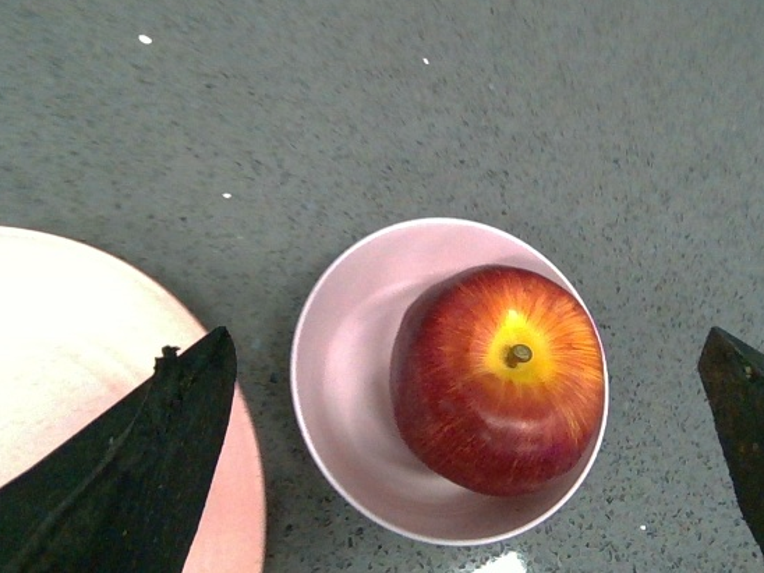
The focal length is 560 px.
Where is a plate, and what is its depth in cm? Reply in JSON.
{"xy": [69, 325], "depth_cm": 22.0}
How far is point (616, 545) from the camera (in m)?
0.239
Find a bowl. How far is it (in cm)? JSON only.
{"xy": [357, 304], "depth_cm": 24.2}
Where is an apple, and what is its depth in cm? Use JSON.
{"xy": [497, 367], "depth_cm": 18.2}
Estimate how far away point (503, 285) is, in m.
0.199
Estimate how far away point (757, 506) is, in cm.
8.5
